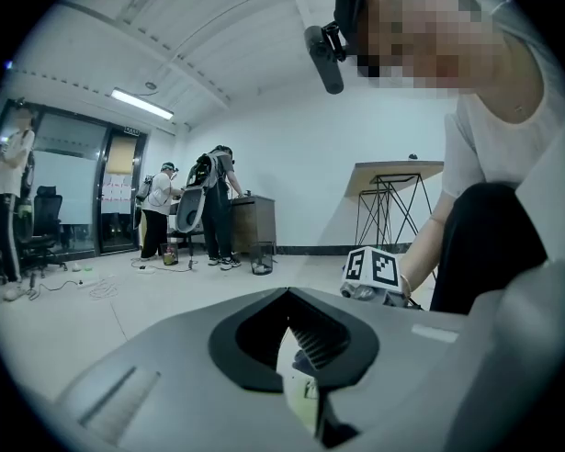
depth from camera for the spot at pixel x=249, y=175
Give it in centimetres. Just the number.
204.2
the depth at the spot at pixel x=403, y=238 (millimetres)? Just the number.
1304
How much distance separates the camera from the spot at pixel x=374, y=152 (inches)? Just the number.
55.7
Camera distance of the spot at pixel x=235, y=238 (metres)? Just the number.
1.576
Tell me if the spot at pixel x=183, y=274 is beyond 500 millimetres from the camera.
yes
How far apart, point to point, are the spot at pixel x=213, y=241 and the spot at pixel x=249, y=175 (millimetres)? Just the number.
1129
